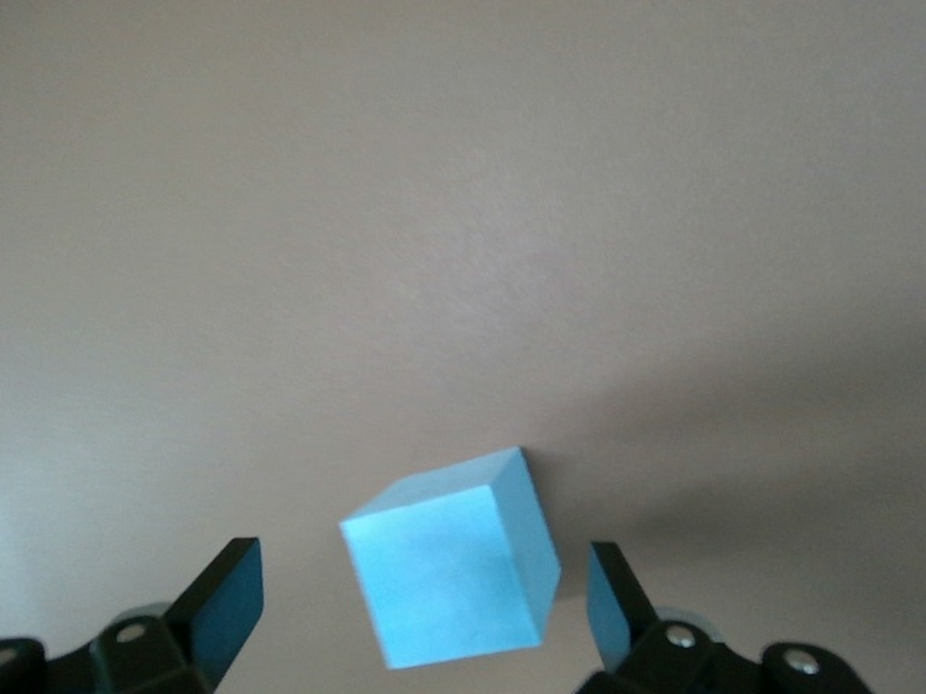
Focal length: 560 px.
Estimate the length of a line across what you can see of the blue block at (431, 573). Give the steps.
Physical span ≈ 7.9 cm
Edge pixels: (364, 596), (548, 536)
Span in the image = √((548 − 364)² + (596 − 536)²) = 194 px
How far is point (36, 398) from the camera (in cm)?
33.0
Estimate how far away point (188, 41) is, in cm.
28.8
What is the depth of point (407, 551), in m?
0.200
